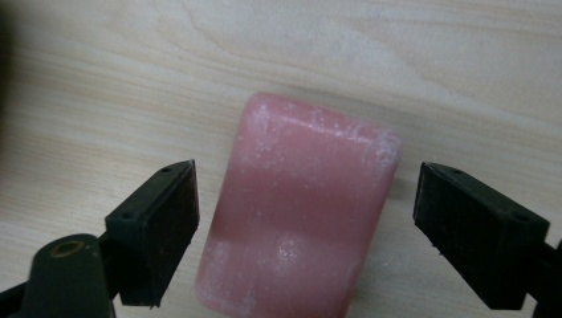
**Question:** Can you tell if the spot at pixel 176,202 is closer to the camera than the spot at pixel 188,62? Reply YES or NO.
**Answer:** YES

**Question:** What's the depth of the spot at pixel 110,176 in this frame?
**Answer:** I'd estimate 128 millimetres.

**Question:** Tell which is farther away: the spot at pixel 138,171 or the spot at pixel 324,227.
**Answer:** It's the spot at pixel 138,171.

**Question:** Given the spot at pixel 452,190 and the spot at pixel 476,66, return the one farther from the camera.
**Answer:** The spot at pixel 476,66 lies farther out.

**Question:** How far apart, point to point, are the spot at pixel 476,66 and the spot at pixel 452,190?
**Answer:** I get 62 millimetres.

